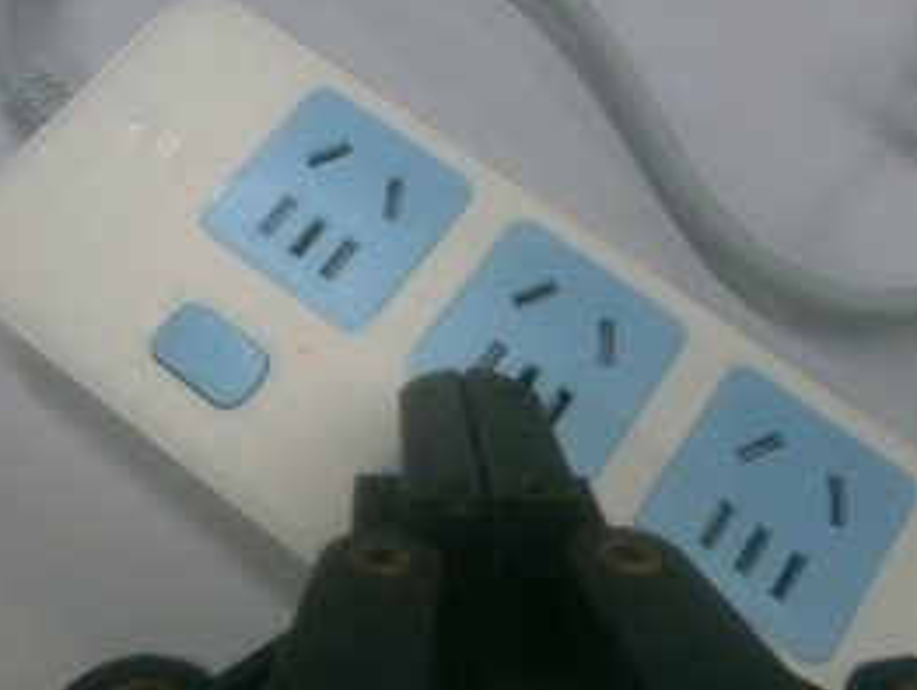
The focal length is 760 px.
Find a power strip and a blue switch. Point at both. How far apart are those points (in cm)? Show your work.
Power strip: at (75, 173), depth ≈ 12.8 cm
Blue switch: at (211, 359), depth ≈ 12.0 cm
Gap in the image plane ≈ 4.1 cm
Depth gap = 12.8 - 12.0 = 0.8 cm
Straight-line distance = sqrt(gap in the image plane^2 + depth gap^2) = sqrt(4.1^2 + 0.8^2) = 4.2 cm
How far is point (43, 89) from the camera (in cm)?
14.3
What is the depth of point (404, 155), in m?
0.130
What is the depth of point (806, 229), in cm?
16.3
